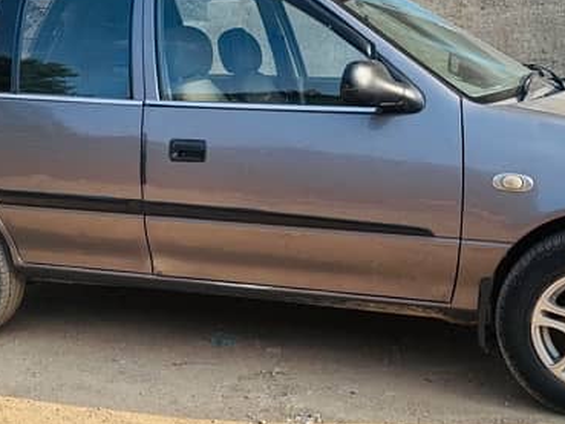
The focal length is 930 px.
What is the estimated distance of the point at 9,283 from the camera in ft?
15.4

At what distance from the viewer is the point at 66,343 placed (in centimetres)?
476

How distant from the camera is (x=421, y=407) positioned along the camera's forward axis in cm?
385

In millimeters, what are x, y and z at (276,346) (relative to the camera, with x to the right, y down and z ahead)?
(-30, 665, 4578)

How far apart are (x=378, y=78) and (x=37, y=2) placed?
1.90 m

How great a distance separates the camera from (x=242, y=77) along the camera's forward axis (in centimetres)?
413

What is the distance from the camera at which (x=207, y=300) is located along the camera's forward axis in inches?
210

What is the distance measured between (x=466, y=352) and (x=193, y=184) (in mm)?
1549

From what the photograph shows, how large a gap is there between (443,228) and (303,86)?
2.85ft

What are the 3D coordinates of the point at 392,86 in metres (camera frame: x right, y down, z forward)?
(0.44, -0.50, 3.73)

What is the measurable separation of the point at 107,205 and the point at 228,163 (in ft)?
2.20

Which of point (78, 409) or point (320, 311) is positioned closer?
point (78, 409)

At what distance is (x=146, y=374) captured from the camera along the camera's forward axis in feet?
14.2

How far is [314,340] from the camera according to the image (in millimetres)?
4648

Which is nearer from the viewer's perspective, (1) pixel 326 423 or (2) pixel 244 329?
(1) pixel 326 423

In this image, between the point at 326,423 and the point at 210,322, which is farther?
the point at 210,322

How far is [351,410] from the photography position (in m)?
3.84

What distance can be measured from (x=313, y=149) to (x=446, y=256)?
71cm

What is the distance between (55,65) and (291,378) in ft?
6.17

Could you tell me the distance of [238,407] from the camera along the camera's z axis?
390cm

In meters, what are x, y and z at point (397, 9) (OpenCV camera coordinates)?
(0.54, -0.95, 4.39)
